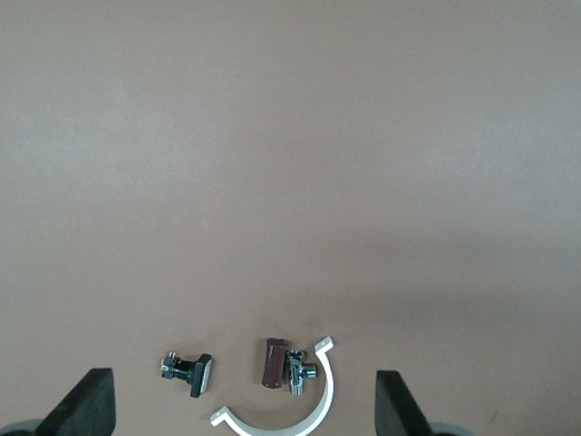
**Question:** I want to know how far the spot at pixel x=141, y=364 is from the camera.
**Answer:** 59.8 centimeters

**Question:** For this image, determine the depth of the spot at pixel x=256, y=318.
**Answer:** 60.6 centimeters

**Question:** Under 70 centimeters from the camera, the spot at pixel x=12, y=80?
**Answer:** yes

